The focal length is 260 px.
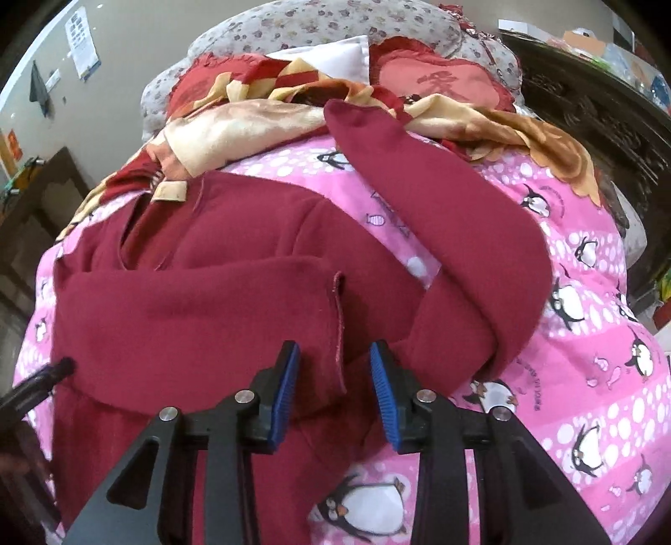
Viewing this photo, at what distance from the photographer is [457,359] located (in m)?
0.109

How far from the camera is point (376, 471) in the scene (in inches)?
4.51

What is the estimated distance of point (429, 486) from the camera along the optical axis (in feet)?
0.137

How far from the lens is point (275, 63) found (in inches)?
11.81

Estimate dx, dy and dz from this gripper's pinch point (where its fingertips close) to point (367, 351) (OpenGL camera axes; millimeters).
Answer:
(15, 1, 0)

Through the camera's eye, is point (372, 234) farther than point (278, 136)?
No

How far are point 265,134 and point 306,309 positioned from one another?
0.675 ft

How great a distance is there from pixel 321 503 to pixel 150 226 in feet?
0.839

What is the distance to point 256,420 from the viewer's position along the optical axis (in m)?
0.068

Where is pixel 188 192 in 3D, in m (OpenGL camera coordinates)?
(-0.136, 0.083, -0.200)

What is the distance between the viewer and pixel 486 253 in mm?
117

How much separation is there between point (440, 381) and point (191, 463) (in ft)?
0.354

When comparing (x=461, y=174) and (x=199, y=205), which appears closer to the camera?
(x=461, y=174)

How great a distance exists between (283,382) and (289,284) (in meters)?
0.060

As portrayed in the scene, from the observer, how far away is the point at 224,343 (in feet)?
0.443

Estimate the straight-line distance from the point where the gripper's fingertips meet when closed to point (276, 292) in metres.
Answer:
0.045

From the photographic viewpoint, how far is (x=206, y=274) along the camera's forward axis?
0.503ft

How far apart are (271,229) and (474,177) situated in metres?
0.144

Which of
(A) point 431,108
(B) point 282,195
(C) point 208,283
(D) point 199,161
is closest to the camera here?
(C) point 208,283

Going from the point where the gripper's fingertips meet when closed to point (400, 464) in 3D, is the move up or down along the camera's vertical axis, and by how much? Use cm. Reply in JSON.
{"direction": "down", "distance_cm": 6.6}

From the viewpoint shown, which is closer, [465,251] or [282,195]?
[465,251]

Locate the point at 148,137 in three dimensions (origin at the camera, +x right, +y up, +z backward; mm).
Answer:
(-691, 532, -650)

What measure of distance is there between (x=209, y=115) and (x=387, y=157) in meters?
0.211

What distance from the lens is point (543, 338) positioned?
0.485ft

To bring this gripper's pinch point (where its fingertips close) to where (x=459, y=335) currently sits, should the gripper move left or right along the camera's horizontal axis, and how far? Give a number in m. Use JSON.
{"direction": "right", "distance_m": 0.058}

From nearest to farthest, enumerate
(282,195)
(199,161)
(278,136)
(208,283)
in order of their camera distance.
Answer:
1. (208,283)
2. (282,195)
3. (199,161)
4. (278,136)

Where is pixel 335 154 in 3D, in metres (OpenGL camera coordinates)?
(-0.001, 0.120, -0.222)
